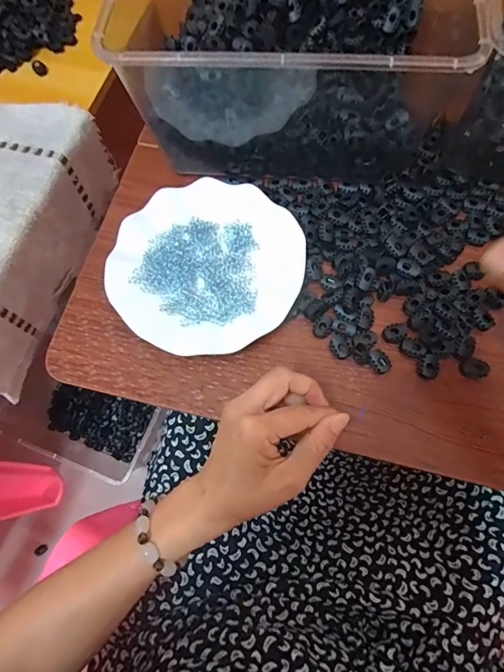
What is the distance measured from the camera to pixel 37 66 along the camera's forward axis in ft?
1.702

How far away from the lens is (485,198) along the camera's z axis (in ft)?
1.275

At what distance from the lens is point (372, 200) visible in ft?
1.269

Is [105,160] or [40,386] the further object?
[40,386]

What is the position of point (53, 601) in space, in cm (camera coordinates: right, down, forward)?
(-14.5, 19.3, 27.6)

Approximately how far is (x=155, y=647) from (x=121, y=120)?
662mm

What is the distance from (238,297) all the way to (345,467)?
12.61 inches

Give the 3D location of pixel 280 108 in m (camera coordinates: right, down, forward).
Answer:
(0.031, -0.244, 0.406)

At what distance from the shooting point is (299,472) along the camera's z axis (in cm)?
26.9

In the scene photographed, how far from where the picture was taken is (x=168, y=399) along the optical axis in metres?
0.350

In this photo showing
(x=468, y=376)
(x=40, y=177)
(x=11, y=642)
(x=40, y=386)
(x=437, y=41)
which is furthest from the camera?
(x=40, y=386)

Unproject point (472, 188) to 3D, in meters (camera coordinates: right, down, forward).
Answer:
(0.228, -0.152, 0.391)

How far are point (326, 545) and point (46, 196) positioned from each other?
53.6 cm

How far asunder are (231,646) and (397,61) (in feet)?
1.618

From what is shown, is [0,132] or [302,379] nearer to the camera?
[302,379]

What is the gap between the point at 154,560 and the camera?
27.3cm

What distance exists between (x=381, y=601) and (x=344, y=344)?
27.0 centimetres

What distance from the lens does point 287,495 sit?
10.64 inches

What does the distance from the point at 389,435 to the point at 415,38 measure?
400 millimetres

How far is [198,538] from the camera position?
27.5 centimetres

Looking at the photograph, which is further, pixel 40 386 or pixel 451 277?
pixel 40 386

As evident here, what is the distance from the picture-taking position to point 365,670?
0.337m

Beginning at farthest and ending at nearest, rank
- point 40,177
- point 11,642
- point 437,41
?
point 40,177
point 437,41
point 11,642
